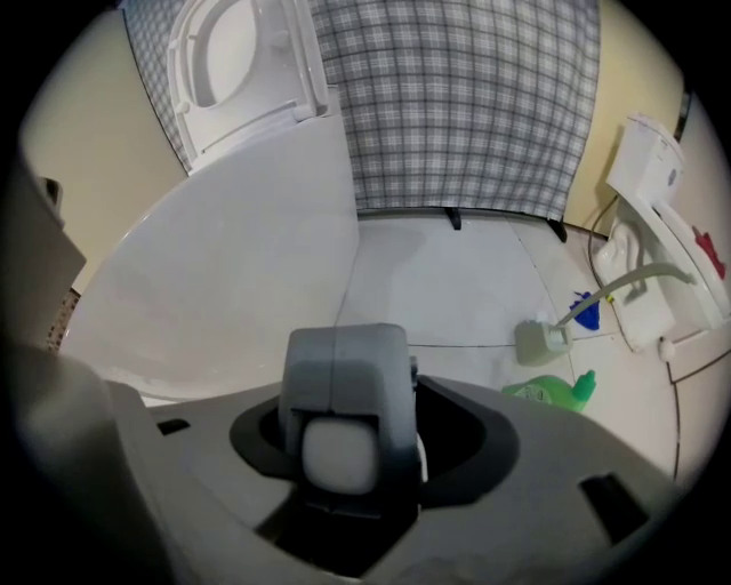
Measured from the camera, the spot at pixel (260, 265) is 19.7 centimetres away.
Measured from the camera, the spot at pixel (462, 358) is 38.3 centimetres away.
Measured from the camera, the spot at pixel (328, 299) is 42.8 centimetres away.
Measured from the camera, the spot at pixel (248, 239) is 17.0 centimetres away.
Measured from the camera, the spot at pixel (468, 279) is 50.1 centimetres away.
Measured from the camera, the spot at pixel (241, 166) is 13.1 centimetres away.
The depth of the spot at pixel (354, 154) is 51.6 centimetres.
The actual distance between the spot at pixel (328, 299) and the spot at pixel (248, 239) is close to 27.3 centimetres.
